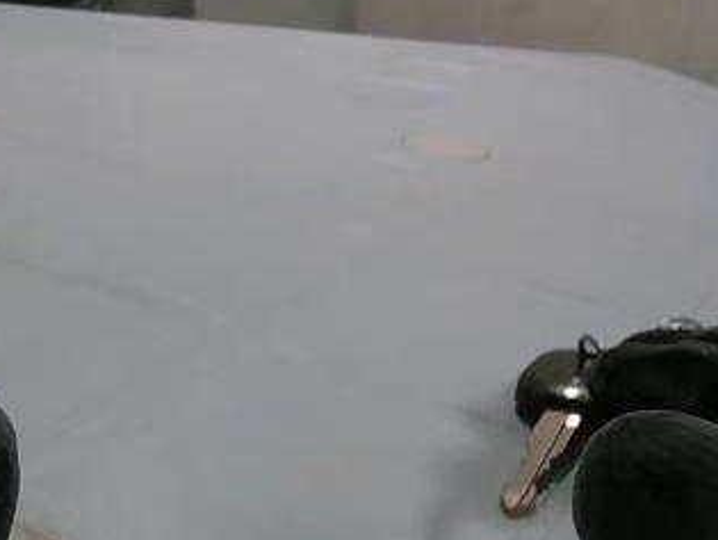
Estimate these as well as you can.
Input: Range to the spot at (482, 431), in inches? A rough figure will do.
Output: Approximately 10 inches.
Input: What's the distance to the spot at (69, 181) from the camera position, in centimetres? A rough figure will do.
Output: Approximately 41 centimetres.
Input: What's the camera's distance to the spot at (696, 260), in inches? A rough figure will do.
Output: Approximately 17 inches.
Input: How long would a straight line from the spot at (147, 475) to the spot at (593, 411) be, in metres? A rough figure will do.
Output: Approximately 0.12 metres.
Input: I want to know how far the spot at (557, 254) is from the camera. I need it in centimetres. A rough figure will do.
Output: Approximately 41 centimetres.
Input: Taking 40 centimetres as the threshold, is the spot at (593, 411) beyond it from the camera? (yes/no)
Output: No.
